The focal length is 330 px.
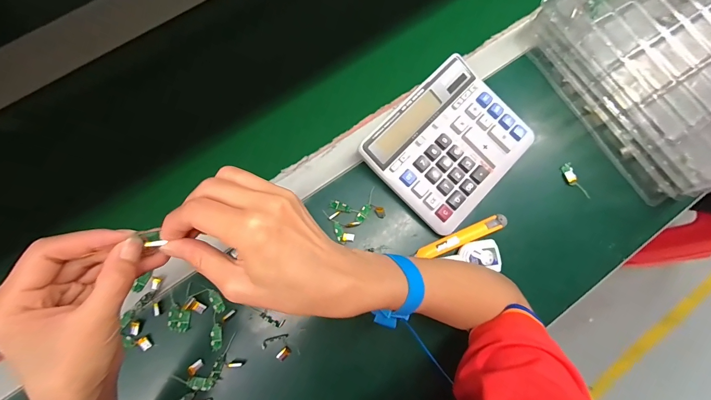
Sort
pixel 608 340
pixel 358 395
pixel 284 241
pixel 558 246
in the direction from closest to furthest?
pixel 284 241
pixel 358 395
pixel 558 246
pixel 608 340

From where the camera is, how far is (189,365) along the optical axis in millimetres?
367

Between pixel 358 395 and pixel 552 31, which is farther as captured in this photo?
pixel 552 31

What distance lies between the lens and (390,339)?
0.38 m

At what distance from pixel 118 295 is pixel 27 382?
0.07 m

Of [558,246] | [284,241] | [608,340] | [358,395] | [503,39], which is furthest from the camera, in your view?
[608,340]

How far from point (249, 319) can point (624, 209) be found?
0.49 m

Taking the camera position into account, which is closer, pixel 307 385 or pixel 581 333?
pixel 307 385

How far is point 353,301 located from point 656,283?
123.3cm

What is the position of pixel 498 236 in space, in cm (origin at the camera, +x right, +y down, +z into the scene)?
(18.9, 4.8, 43.2)

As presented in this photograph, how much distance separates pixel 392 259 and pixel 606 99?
381 millimetres

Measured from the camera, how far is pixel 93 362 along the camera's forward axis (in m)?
0.20

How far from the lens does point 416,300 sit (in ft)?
0.87

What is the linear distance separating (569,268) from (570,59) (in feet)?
0.90

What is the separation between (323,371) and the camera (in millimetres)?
380

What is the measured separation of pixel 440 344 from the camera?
37.9cm

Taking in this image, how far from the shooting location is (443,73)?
425 millimetres

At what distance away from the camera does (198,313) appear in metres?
0.38

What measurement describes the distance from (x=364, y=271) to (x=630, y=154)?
0.43 meters

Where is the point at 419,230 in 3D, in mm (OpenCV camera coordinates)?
(82, 40, 418)

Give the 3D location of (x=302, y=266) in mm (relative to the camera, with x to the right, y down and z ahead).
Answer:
(-33, 41, 203)

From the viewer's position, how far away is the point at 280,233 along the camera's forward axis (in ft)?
0.64

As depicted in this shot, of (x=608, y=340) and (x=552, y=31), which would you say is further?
(x=608, y=340)
